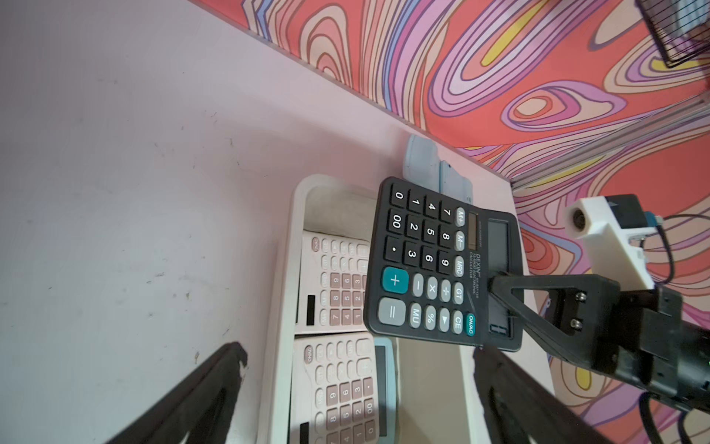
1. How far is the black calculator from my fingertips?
0.15 metres
